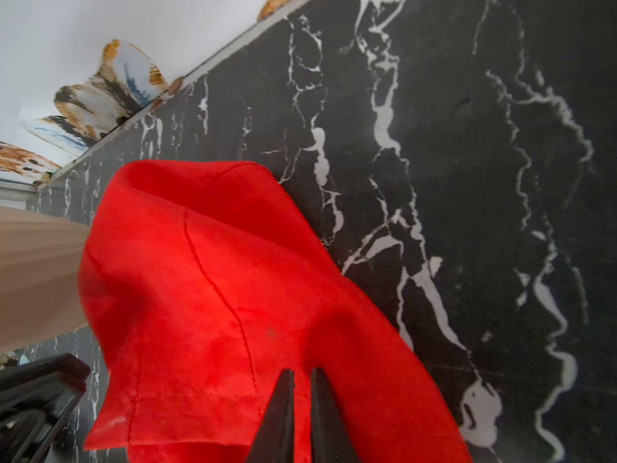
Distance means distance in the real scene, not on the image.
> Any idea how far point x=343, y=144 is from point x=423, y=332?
Straight-line distance, point x=343, y=144 to point x=423, y=332: 8.5 cm.
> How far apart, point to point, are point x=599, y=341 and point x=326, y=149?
A straight line from point x=599, y=341 to point x=326, y=149 would be 11.6 cm long.
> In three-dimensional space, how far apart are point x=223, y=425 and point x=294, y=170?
The straight-line distance between point x=223, y=425 and point x=294, y=170 is 11.6 cm.
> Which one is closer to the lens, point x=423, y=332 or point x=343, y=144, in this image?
Between point x=423, y=332 and point x=343, y=144, the one more in the foreground is point x=423, y=332.
